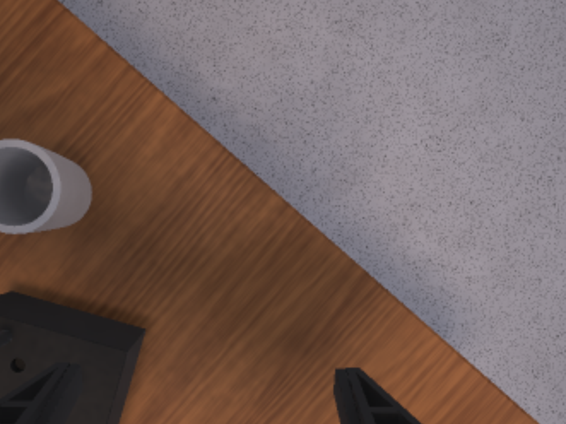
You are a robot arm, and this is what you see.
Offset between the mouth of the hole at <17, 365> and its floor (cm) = 0.7
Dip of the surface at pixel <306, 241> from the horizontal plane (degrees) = 0
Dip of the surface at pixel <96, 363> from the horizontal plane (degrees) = 0
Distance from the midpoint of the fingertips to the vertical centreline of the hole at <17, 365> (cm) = 11.3
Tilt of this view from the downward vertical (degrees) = 5
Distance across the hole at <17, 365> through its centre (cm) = 0.8
